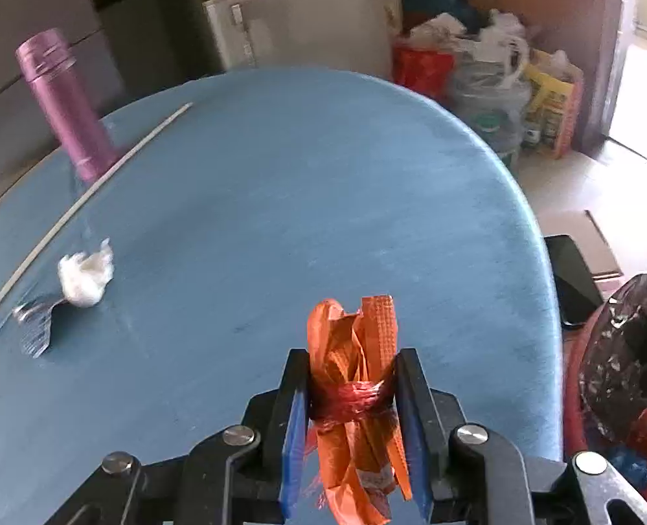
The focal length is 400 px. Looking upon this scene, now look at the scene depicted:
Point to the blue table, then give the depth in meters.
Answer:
(252, 202), 0.382 meters

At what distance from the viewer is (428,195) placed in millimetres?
344

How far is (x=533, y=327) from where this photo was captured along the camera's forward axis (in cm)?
24.2

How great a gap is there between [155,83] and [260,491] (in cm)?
158.4

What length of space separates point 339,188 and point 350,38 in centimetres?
81.3

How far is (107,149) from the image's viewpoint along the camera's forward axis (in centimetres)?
48.5

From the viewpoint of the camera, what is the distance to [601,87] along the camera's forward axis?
1.089 metres

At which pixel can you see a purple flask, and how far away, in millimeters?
[65,105], 406 millimeters

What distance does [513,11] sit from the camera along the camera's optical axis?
1118mm

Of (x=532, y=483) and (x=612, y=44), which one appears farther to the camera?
(x=612, y=44)

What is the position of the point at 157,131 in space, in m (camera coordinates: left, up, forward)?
(0.251, 0.194, 0.539)

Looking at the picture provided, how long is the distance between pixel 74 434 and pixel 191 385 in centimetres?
11.2

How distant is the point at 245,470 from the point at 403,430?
0.133 feet

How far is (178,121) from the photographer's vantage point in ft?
1.813

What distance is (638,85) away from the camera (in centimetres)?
159.9

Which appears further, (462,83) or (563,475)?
(462,83)

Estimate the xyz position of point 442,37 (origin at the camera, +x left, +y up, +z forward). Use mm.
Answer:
(-377, 732, 1102)

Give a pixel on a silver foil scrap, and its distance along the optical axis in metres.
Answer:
(35, 325), 0.296 metres

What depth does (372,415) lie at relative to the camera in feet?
0.356

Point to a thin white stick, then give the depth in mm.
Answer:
(50, 235), 422 mm

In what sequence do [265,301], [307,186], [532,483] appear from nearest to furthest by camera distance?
[532,483] → [265,301] → [307,186]

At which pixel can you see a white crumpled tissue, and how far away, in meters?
(85,278), 0.315 meters
